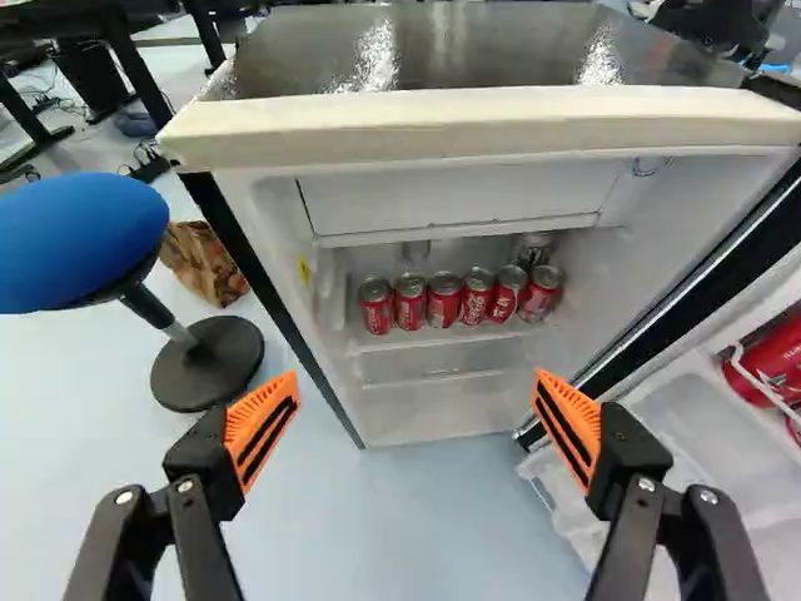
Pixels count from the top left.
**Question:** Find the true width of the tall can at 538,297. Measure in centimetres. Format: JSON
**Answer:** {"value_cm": 5.7}

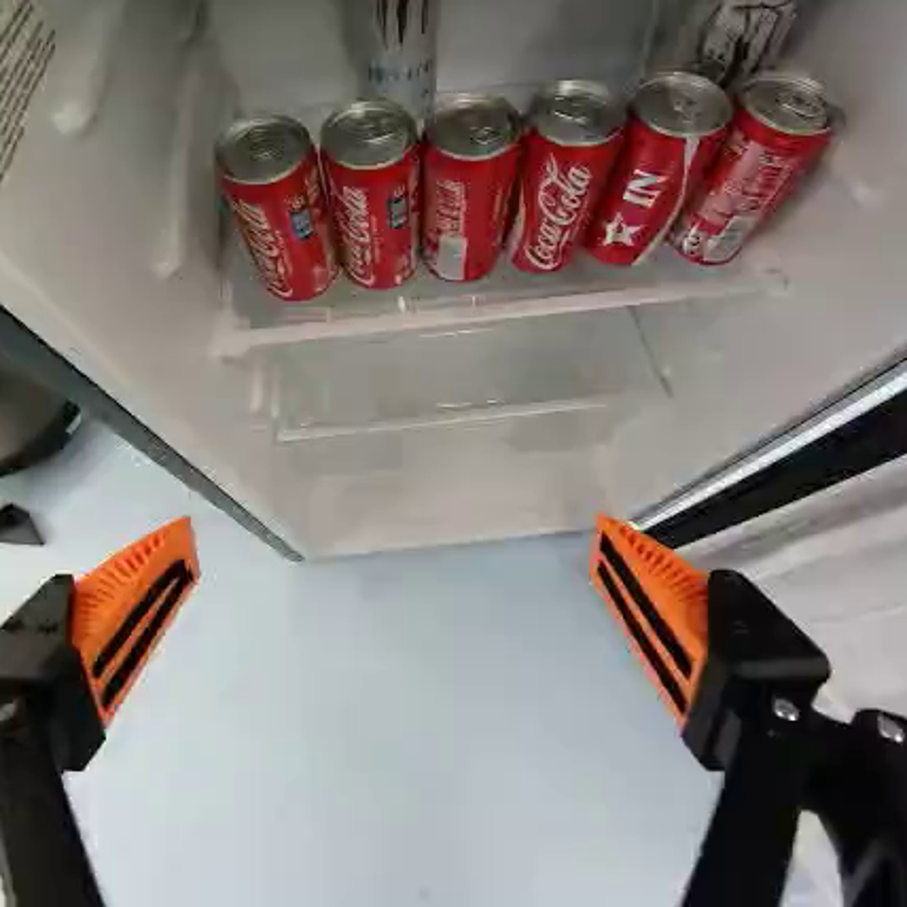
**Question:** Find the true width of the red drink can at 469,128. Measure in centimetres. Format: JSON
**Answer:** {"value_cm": 5.0}

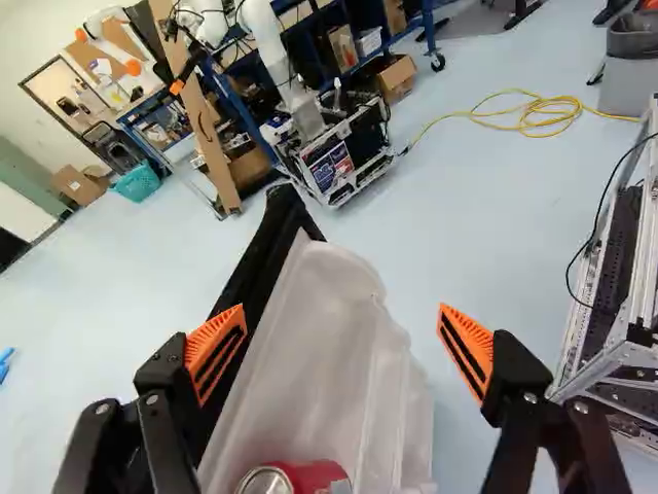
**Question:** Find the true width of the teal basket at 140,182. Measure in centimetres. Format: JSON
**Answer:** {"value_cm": 46.2}

